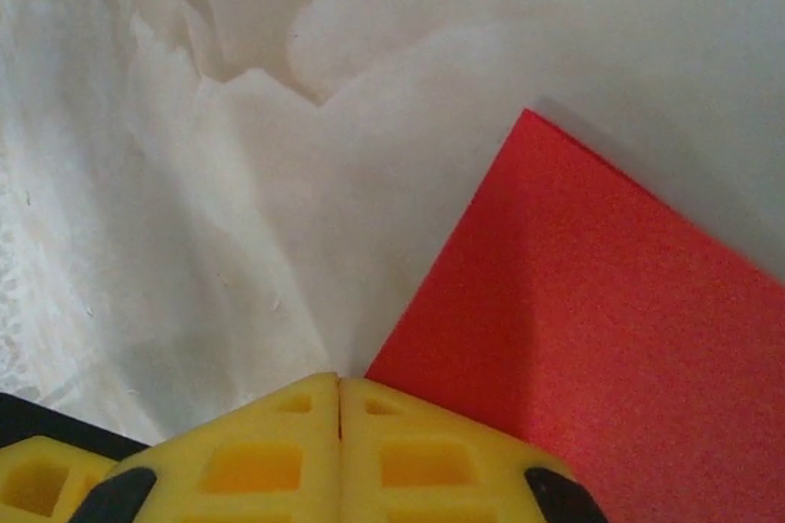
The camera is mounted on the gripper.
<question>how much do i slide the jaws over and up or down so they're lined up on the sheet at <631, 315></question>
<answer>3.0 centimetres right; 3.5 centimetres up</answer>
<question>How much distance separates the camera from the sheet at <631, 315>?</question>
<answer>5.9 centimetres</answer>
